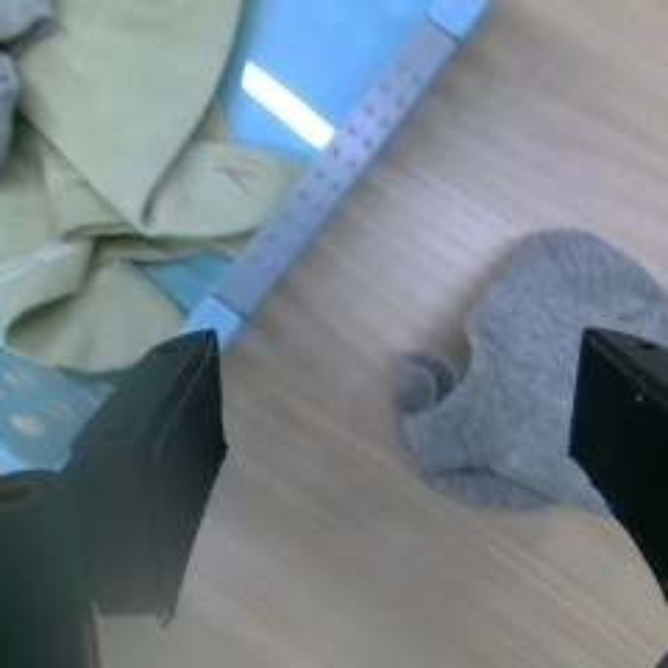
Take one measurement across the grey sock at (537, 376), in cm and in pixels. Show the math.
Real size ≈ 10.1 cm
Endpoints: (467, 500), (612, 246)
Apparent size = sqrt((612 - 467)^2 + (500 - 246)^2) = 292 px
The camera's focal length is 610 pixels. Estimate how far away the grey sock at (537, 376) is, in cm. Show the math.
Distance from the camera = focal length * real size / apparent size = 610 * 10.1 / 292 = 21.1 cm
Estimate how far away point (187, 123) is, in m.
0.203
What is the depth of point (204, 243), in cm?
20.9
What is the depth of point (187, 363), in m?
0.092
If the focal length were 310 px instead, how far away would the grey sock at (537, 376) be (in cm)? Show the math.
Distance from the camera = focal length * real size / apparent size = 310 * 10.1 / 292 = 10.7 cm
